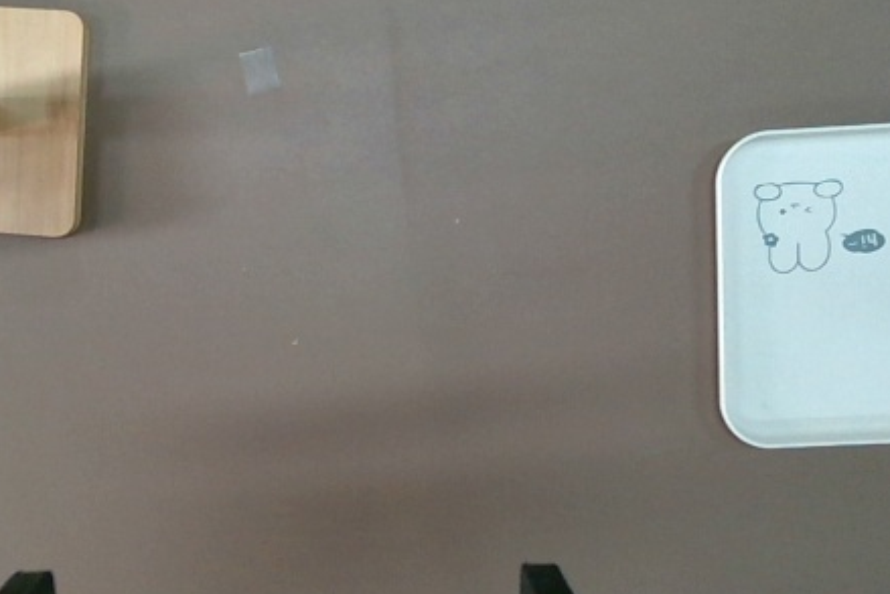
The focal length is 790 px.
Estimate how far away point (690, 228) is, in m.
0.55
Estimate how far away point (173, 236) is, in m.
0.57
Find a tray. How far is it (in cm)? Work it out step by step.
Pixel: (848, 228)
Endpoints: (849, 127), (856, 443)
Apparent size = √((856 − 849)² + (443 − 127)²) = 316 px
Physical size ≈ 22.0 cm
Depth = focal length × physical size / apparent size = 790 × 22.0 / 316 = 55.0 cm
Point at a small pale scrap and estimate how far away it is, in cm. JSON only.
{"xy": [262, 78], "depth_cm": 55.5}
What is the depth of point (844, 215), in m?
0.54
